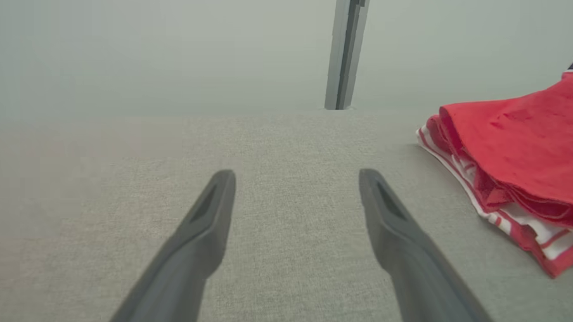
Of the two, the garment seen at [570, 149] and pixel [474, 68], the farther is pixel [474, 68].
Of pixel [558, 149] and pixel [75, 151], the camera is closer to pixel [558, 149].
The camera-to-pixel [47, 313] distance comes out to 17 centimeters.
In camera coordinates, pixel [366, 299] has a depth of 18 centimeters.
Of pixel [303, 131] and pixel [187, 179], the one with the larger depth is pixel [303, 131].
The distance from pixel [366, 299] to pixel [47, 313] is 18 centimeters.
